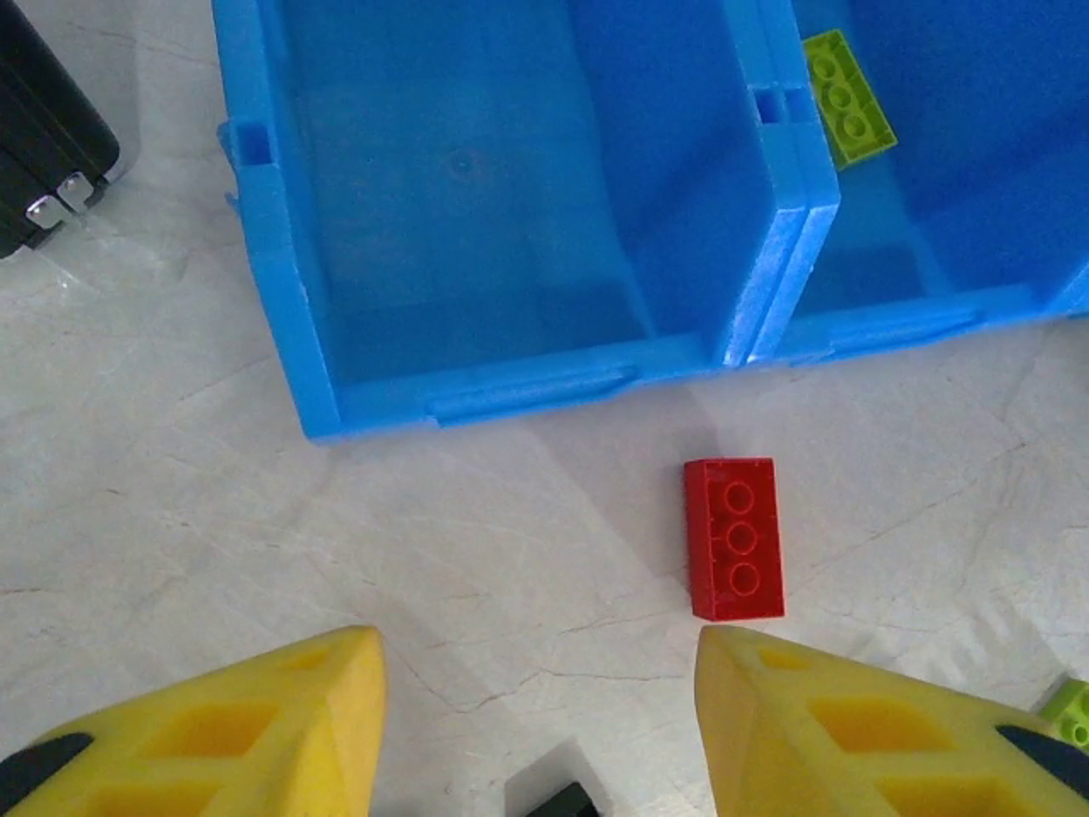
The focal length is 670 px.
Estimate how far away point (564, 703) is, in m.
0.26
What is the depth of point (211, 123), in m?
0.27
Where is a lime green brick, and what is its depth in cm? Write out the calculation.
Pixel: (856, 126)
Opposite edges: (816, 35), (868, 157)
Apparent size = √((868 - 816)² + (157 - 35)²) = 133 px
True size ≈ 6.5 cm
Depth = focal length · true size / apparent size = 670 · 6.5 / 133 = 32.7 cm
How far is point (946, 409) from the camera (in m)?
0.32
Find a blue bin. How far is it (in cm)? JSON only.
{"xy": [516, 205], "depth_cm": 29.0}
